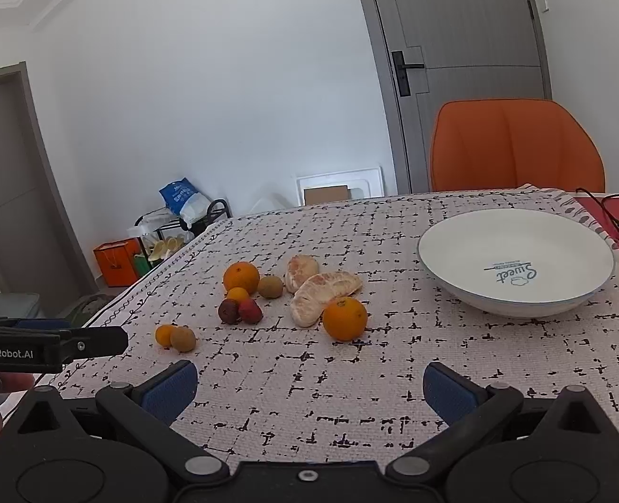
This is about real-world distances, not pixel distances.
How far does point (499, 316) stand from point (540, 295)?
2.01 inches

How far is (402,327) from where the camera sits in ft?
0.96

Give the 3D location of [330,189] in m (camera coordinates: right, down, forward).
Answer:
(0.110, -0.333, 1.881)

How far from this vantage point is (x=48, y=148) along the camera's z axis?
2.17m

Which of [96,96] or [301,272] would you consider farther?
[96,96]

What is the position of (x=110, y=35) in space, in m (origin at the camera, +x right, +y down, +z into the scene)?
(-1.323, -1.488, 1.776)

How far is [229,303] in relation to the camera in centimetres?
35.4

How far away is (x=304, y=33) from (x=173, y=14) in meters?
0.84

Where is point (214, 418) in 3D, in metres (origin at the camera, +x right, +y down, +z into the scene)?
(-0.072, 0.124, 0.239)

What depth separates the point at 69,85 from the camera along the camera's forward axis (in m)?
1.99

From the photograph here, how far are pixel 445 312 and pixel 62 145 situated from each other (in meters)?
2.98

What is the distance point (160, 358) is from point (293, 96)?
1.71 m

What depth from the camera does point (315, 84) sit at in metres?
1.70

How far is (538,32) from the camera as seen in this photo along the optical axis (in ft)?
4.01

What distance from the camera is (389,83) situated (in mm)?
1590

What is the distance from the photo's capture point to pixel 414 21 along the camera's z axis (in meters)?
1.41

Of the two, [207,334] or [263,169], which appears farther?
[263,169]

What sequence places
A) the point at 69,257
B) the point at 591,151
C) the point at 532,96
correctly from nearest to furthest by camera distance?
the point at 591,151, the point at 532,96, the point at 69,257

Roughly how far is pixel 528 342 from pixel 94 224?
9.764ft

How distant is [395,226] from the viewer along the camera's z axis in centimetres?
49.2

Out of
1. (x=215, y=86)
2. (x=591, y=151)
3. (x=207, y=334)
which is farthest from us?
(x=215, y=86)

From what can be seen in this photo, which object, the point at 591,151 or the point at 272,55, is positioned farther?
the point at 272,55

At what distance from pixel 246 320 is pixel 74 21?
2817 mm
